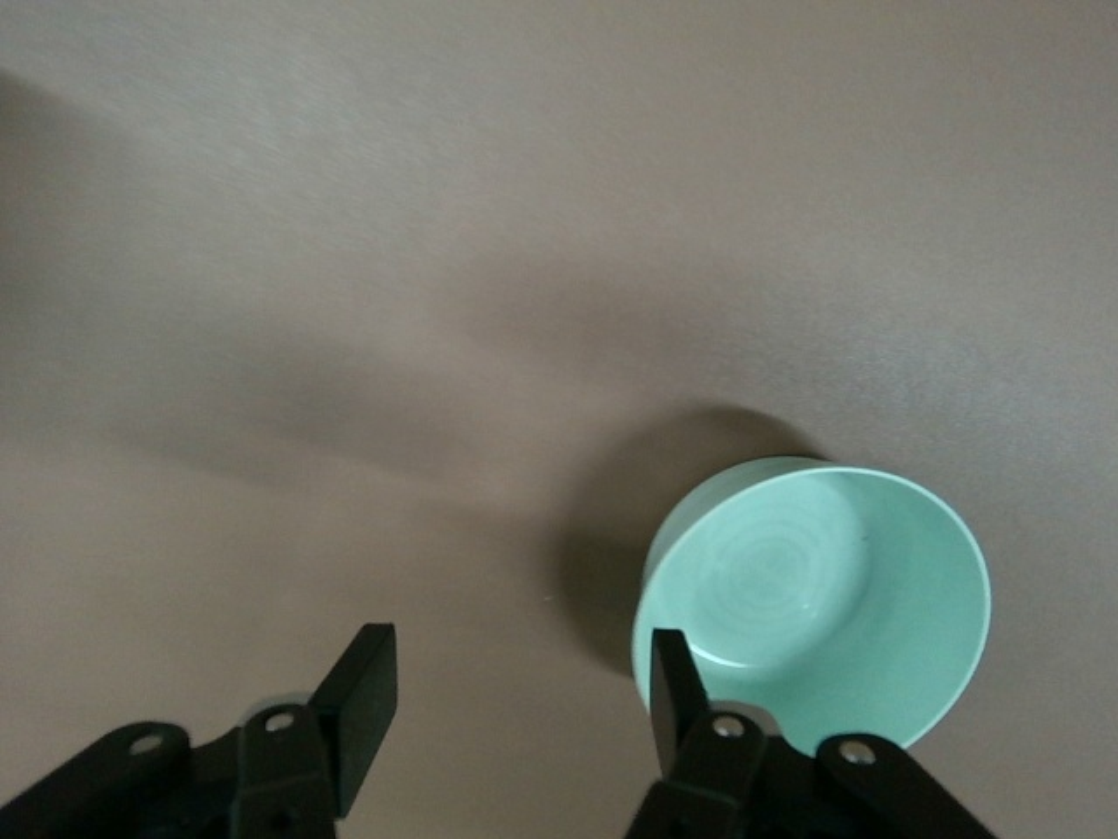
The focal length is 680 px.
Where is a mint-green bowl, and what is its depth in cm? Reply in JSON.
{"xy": [825, 586], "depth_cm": 26.6}
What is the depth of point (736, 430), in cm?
24.9
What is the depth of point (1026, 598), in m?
0.276
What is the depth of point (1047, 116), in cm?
22.6
